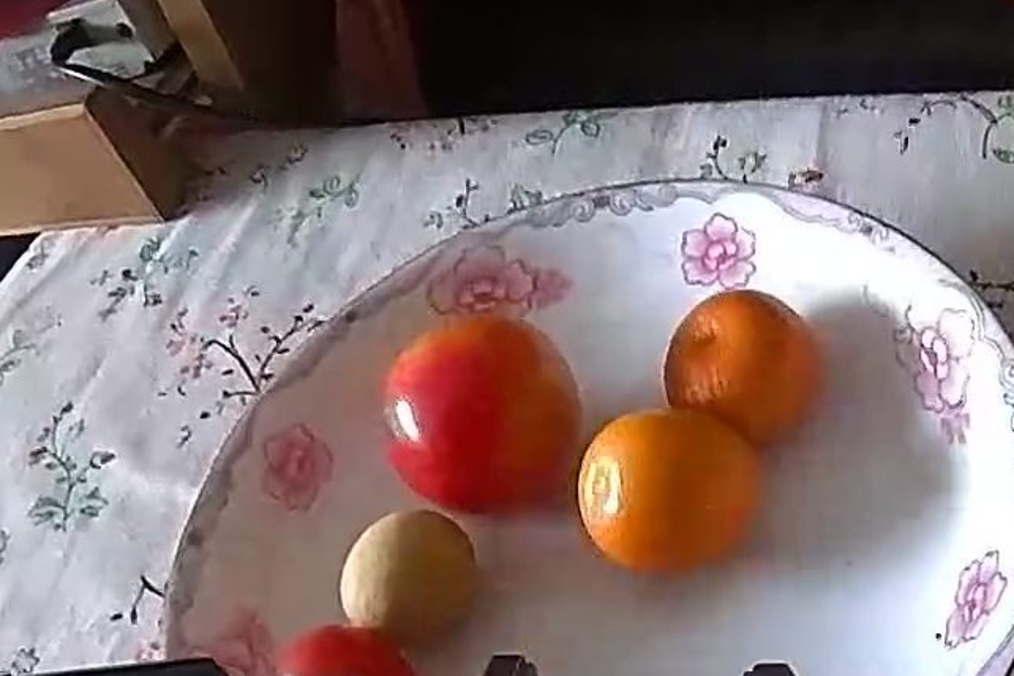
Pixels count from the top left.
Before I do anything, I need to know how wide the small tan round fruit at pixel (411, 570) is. about 27 mm
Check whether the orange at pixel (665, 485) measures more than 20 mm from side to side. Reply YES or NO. YES
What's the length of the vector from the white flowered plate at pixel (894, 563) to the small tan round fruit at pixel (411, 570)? about 97 mm
